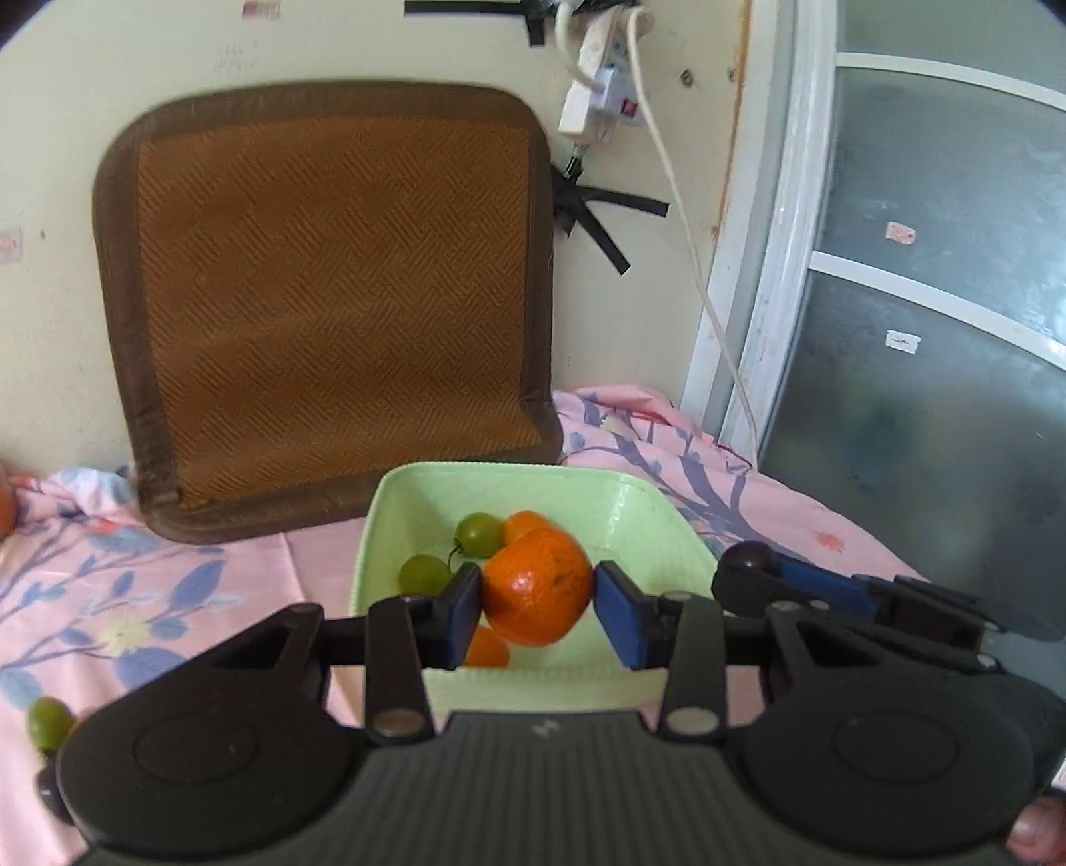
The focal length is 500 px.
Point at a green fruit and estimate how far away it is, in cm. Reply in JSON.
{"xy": [479, 533], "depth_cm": 29.0}
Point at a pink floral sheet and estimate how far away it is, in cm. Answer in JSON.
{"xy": [134, 609], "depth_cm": 19.7}
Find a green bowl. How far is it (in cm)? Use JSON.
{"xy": [619, 518], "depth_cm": 31.7}
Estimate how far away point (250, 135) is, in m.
0.247
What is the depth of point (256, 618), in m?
0.220
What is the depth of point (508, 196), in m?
0.377
